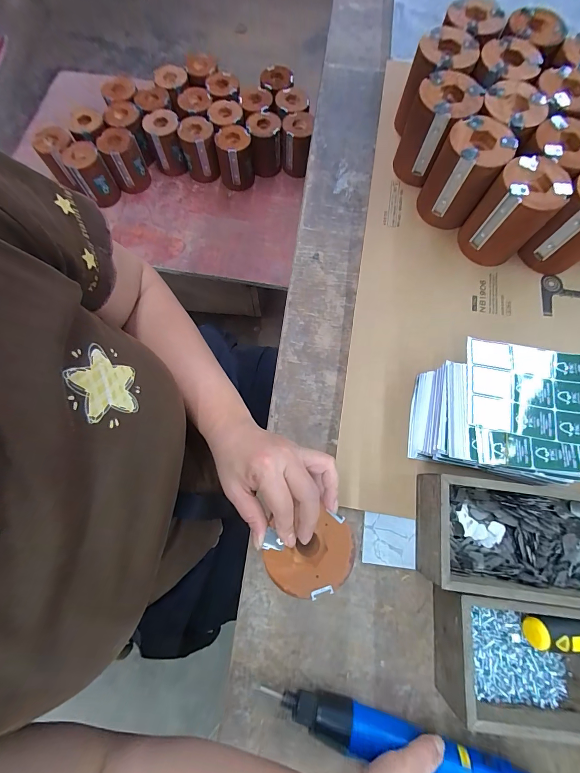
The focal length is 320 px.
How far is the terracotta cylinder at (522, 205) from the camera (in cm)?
41.3
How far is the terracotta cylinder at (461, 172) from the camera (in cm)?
42.9
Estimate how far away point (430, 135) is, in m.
0.410
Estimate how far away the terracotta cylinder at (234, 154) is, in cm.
74.5
